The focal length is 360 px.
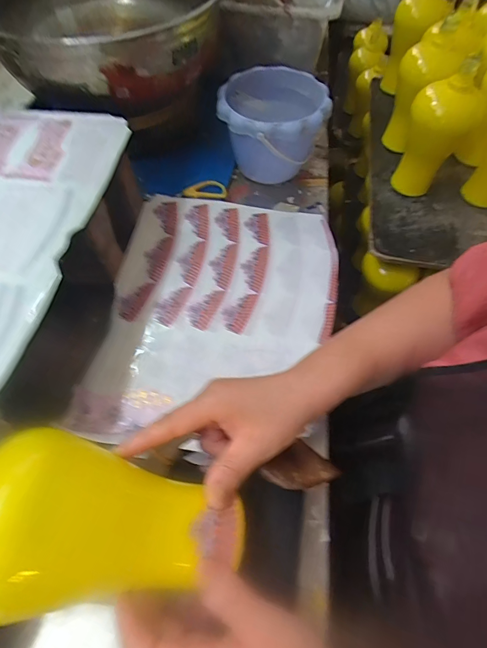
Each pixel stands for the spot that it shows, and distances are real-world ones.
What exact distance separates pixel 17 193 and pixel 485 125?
682mm

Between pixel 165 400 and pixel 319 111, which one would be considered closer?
pixel 165 400

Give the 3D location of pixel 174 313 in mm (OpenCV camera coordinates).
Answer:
(-87, -14, 457)

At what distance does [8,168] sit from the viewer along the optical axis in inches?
15.68

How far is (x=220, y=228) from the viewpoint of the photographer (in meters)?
0.531

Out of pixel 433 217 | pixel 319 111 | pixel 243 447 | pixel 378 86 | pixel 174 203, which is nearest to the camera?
pixel 243 447

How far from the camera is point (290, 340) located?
0.437 metres

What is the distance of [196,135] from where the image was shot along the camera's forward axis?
1.936 feet

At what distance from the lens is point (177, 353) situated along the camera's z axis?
0.428 metres

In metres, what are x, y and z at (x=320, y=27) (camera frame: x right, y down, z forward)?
(0.128, -0.497, 0.608)

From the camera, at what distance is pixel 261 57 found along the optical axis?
0.710 meters

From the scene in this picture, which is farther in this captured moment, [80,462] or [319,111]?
[319,111]

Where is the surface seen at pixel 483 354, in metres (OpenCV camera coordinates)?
(0.169, 0.022, 0.257)

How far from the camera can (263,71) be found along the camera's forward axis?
0.554 meters

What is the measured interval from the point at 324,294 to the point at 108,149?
0.309 m

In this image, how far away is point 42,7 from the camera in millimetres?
544

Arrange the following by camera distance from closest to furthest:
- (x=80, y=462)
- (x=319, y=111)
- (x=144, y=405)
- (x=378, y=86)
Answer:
1. (x=80, y=462)
2. (x=144, y=405)
3. (x=319, y=111)
4. (x=378, y=86)

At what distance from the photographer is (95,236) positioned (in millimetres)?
404

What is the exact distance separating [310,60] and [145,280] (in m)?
0.520

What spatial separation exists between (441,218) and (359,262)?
0.701ft

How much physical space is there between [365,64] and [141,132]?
1094mm

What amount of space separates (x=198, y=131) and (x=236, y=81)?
92 mm

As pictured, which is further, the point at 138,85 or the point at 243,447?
the point at 138,85
